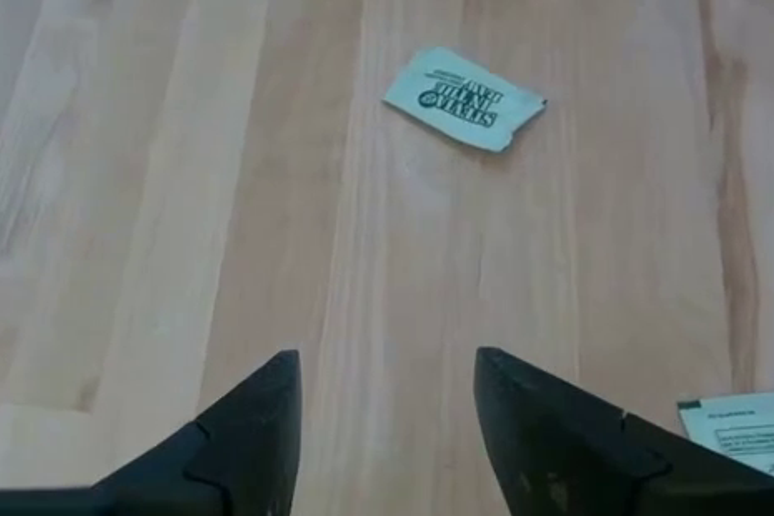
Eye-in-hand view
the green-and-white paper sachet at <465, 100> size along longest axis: 0.056 meters
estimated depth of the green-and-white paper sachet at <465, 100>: 0.224 meters
